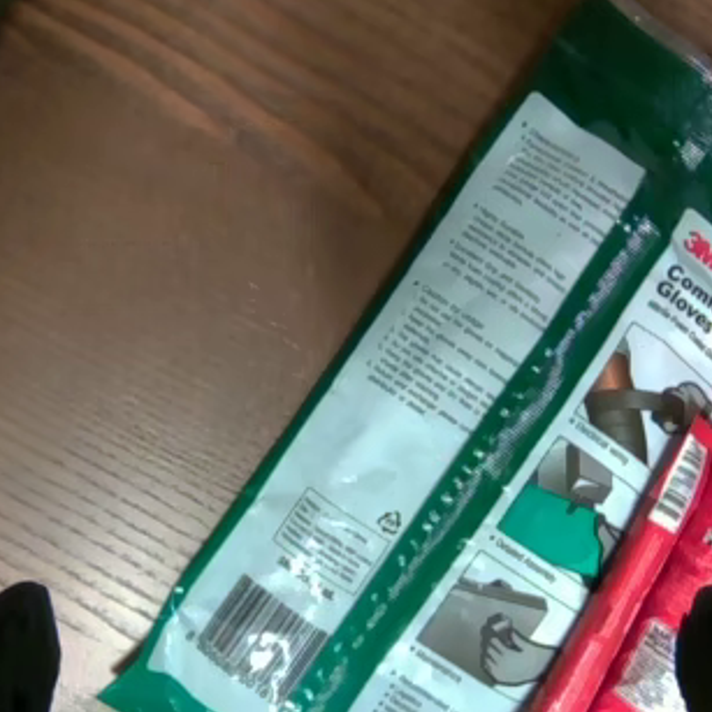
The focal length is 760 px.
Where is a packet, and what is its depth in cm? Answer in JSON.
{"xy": [652, 233], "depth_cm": 26.3}
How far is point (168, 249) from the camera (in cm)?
26.6
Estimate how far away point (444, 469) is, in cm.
25.7
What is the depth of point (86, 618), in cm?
26.7
